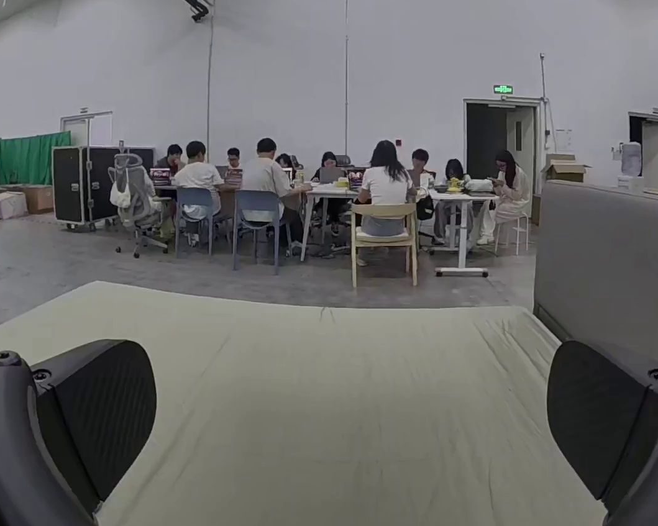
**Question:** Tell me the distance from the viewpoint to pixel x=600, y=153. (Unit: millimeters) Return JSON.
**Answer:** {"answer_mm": 5230}

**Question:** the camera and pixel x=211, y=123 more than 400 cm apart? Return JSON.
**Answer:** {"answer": true}

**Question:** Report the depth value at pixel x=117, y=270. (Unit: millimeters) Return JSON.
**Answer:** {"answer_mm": 3197}

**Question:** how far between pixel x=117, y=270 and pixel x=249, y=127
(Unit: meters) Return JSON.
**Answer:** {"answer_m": 3.680}

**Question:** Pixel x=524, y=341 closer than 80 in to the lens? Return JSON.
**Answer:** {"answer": true}

